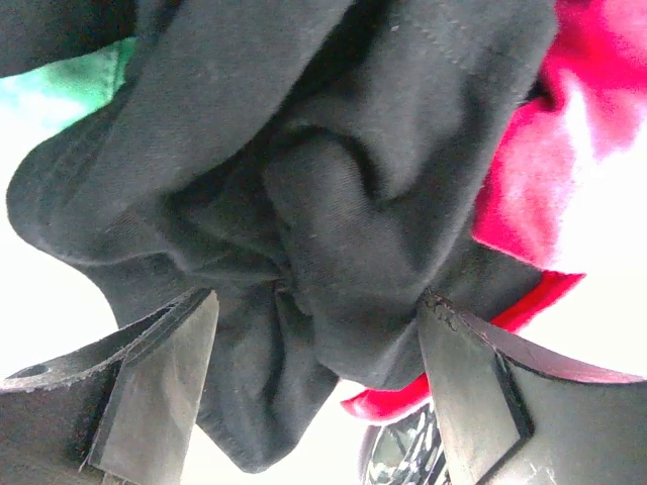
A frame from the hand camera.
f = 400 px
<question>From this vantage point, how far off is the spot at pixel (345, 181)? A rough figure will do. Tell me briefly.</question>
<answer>About 10 centimeters.</answer>
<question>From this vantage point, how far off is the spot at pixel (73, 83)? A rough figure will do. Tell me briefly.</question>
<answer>About 10 centimeters.</answer>
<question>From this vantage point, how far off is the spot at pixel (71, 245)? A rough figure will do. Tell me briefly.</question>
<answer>About 10 centimeters.</answer>
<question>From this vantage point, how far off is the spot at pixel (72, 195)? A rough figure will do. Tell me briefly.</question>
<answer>About 10 centimeters.</answer>
